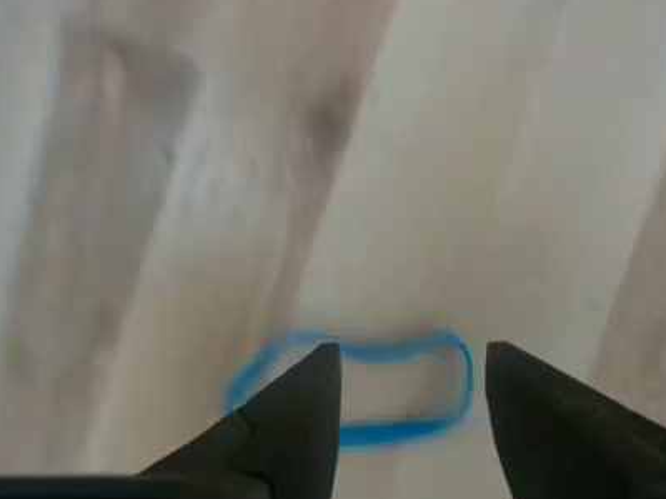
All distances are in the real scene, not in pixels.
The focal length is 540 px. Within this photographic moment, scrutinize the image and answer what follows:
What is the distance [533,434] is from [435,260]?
76mm

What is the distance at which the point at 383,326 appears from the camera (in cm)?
15.2

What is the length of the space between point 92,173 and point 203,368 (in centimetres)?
6.2

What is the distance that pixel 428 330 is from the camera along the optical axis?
15.2 centimetres

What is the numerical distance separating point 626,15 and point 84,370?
18.3 centimetres

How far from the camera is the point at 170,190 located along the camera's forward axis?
0.502ft

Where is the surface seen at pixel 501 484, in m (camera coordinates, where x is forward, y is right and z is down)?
(0.152, 0.050, 0.069)

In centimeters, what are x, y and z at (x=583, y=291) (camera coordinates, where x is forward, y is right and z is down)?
(15.0, 7.2, 1.2)

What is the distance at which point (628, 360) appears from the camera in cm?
15.0

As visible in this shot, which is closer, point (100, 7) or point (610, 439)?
point (610, 439)

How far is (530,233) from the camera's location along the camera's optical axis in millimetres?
150

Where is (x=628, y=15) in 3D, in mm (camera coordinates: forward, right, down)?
(149, 84, -66)

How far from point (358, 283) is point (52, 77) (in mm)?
101

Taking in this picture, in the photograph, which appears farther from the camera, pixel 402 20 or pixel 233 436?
pixel 402 20

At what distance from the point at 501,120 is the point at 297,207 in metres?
0.062

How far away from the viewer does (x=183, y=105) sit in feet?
0.500

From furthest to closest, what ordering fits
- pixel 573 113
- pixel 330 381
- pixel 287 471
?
pixel 573 113
pixel 330 381
pixel 287 471

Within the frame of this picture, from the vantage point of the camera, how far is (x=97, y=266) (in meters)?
0.154

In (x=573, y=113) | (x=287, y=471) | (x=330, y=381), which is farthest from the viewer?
(x=573, y=113)

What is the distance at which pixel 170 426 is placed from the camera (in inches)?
6.07

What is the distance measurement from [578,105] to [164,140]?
0.382 feet

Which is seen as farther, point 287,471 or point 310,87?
point 310,87

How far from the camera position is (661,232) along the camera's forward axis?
149 millimetres
